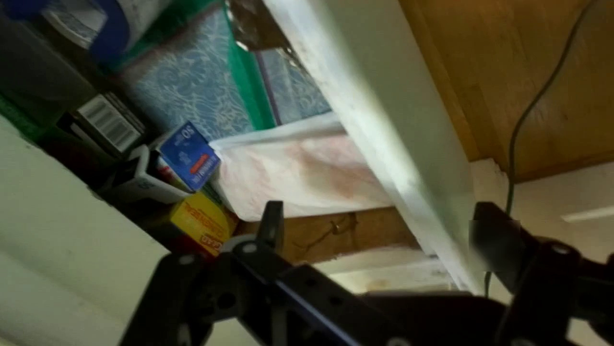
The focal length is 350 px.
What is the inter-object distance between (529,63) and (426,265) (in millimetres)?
876

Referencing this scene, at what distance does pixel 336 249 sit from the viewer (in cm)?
22.7

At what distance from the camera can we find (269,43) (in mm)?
163

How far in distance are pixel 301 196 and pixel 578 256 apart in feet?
0.569

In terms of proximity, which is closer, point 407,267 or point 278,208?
point 278,208

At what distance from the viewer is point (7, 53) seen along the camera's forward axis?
0.256m

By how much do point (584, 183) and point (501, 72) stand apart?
36.8 cm

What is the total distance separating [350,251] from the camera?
0.717 ft

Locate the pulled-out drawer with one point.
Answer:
(383, 119)

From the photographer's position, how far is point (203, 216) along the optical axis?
283 millimetres

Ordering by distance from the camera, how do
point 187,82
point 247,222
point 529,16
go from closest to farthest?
point 187,82 → point 247,222 → point 529,16

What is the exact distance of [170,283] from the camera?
3.81 inches

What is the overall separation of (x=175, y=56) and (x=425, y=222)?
0.194 metres

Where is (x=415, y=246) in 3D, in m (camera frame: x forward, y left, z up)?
(0.191, -0.058, -0.039)

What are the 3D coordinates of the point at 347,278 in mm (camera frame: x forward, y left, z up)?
(216, -23, -63)

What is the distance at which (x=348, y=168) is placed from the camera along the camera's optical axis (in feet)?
0.736

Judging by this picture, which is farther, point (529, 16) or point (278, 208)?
point (529, 16)

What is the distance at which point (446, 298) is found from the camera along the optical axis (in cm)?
9.4
